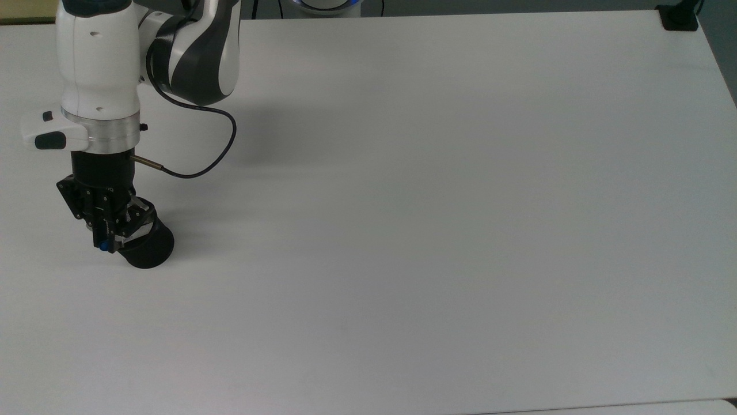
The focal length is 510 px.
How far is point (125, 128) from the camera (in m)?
0.623
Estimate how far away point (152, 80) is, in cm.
65.3
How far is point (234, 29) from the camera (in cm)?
65.4
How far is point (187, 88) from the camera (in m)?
0.641
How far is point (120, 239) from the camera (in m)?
0.734
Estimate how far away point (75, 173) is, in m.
0.651
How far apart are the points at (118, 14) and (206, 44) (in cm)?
10.3
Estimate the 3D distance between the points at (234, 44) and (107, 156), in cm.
21.3
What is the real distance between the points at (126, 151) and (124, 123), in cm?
5.5
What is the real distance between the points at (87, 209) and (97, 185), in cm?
7.1
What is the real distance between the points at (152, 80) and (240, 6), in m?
0.147
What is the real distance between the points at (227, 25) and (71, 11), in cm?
17.0
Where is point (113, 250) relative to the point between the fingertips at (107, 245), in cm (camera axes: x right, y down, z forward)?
1.5, 0.6, -1.2
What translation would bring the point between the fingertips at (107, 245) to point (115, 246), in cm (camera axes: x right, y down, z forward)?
1.8, 0.1, -1.3
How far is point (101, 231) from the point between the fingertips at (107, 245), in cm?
2.3
